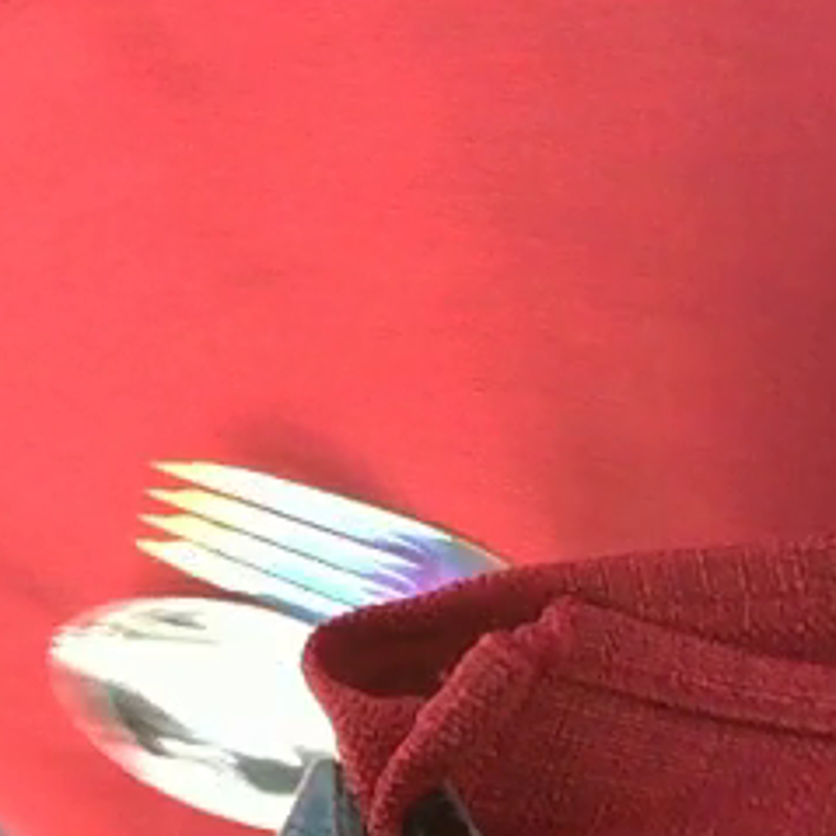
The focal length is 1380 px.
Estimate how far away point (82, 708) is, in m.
0.25
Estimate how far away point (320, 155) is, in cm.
23.0
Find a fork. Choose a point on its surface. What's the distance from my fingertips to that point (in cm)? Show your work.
Where the fingertips would meet: at (386, 799), depth ~ 14.9 cm
Fork: at (285, 543), depth ~ 24.3 cm
Ahead = object depth - fingertip depth = 24.3 - 14.9 = 9.4 cm
Right of the fingertips ~ -1.9 cm
Down from the fingertips ~ -3.3 cm
Total distance = sqrt(ahead**2 + right**2 + down**2) = sqrt(9.4**2 + (-1.9)**2 + (-3.3)**2) = 10.1 cm
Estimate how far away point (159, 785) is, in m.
0.25
